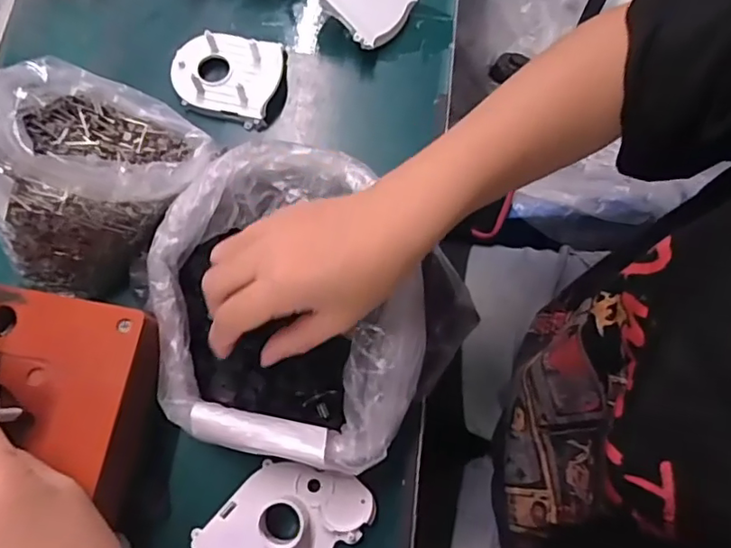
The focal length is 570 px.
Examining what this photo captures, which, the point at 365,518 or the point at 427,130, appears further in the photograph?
the point at 427,130

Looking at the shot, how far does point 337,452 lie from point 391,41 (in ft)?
1.02

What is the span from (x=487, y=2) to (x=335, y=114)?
0.36 metres

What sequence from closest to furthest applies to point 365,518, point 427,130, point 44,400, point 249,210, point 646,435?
point 646,435, point 44,400, point 365,518, point 249,210, point 427,130

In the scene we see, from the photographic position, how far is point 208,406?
0.32 m

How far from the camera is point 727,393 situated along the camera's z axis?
23.7 centimetres

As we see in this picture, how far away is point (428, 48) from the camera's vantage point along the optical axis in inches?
17.41

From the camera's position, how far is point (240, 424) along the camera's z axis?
12.47 inches

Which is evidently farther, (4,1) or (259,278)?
(4,1)

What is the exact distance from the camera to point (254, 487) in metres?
0.34

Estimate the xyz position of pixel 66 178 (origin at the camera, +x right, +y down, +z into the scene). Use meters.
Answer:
(-0.163, -0.052, 0.308)

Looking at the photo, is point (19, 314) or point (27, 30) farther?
point (27, 30)

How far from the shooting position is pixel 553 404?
14.79 inches

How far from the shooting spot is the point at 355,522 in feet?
1.11

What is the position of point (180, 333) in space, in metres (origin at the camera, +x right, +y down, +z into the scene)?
(-0.108, 0.035, 0.332)

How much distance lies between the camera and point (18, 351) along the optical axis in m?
0.31

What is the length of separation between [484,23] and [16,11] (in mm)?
483

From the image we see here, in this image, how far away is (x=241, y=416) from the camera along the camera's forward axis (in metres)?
0.32

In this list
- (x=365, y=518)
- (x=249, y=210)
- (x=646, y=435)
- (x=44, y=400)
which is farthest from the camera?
(x=249, y=210)

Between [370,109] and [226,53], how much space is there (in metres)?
0.12

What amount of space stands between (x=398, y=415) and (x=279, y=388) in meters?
0.08

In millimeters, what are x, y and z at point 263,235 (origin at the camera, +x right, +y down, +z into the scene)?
(-54, -20, 301)

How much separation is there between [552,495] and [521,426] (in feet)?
0.17
